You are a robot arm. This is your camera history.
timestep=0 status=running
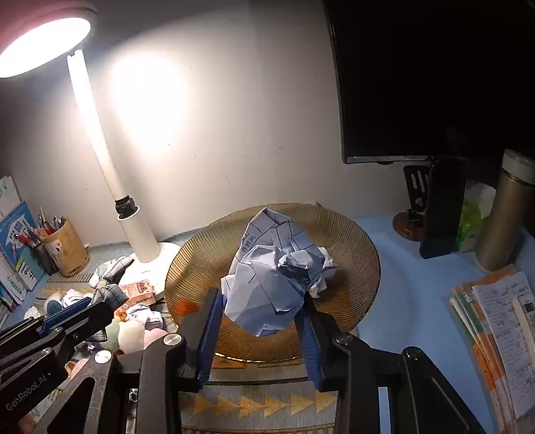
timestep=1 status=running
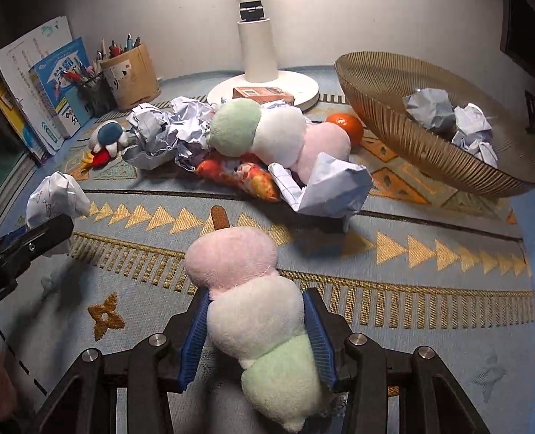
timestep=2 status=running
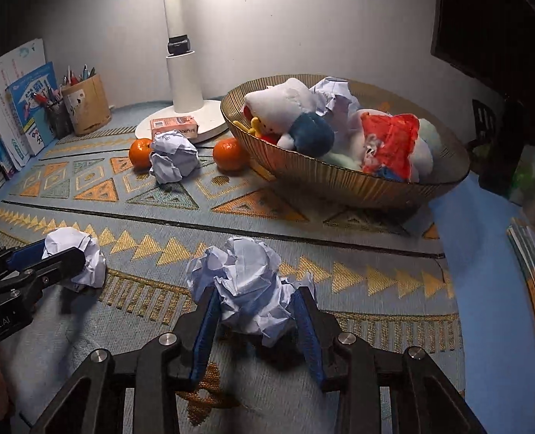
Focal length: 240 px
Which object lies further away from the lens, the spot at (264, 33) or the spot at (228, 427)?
The spot at (264, 33)

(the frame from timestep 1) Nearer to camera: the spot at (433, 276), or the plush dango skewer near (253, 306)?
The plush dango skewer near (253, 306)

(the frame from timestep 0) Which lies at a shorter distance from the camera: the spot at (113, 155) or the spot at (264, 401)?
The spot at (264, 401)

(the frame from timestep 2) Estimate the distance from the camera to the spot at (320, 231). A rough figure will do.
About 20 centimeters

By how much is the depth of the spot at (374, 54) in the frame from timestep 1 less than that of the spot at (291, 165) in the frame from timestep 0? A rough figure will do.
15 centimeters

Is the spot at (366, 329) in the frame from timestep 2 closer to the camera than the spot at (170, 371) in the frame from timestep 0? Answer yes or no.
No

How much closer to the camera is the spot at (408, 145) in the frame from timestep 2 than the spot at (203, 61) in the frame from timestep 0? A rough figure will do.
14 centimeters

